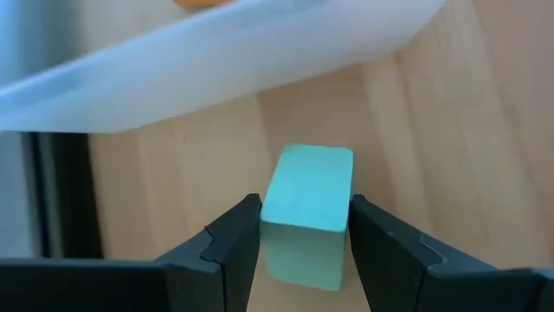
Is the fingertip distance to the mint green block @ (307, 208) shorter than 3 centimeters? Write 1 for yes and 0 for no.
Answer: 1
